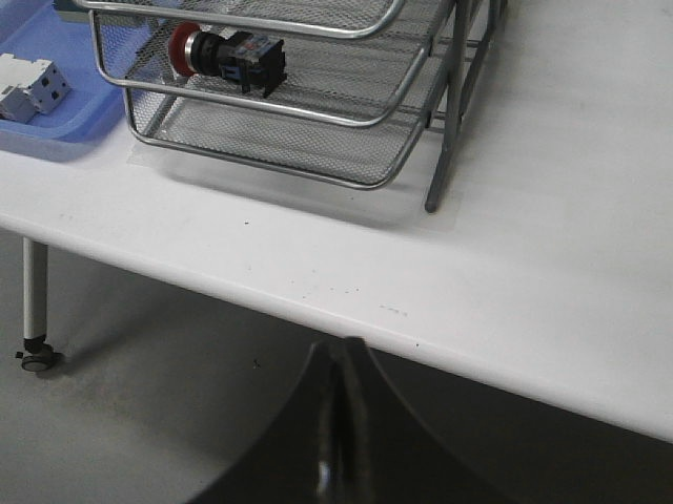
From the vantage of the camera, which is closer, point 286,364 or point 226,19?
point 226,19

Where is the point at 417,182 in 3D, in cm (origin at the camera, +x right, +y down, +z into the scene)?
(7.0, -4.8, 43.0)

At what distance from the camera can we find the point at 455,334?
35.0 centimetres

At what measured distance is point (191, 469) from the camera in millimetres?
1082

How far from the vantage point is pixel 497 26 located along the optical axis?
1.736 feet

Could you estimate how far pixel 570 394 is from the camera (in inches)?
12.54

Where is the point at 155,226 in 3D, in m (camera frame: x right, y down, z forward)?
(-0.152, -0.012, 0.443)

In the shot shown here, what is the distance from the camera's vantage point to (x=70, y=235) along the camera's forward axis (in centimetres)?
45.0

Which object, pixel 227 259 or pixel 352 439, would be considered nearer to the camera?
pixel 352 439

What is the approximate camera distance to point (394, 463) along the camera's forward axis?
0.219 ft

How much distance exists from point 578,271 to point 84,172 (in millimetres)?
432

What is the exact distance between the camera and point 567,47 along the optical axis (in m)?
0.497

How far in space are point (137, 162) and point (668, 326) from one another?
44.6cm

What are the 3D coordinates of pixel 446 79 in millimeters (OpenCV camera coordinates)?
(83, -118, 383)

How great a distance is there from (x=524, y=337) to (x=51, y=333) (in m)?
1.309

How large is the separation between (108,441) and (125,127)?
0.893m

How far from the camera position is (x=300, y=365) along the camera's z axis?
1.165 meters

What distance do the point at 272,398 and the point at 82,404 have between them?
45.7 cm

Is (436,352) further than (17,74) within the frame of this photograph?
No

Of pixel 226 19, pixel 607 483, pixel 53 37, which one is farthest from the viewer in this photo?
pixel 607 483

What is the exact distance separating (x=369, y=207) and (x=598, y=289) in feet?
0.576

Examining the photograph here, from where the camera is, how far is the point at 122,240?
43.8cm

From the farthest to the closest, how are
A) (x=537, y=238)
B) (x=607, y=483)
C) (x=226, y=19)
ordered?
(x=607, y=483) → (x=537, y=238) → (x=226, y=19)
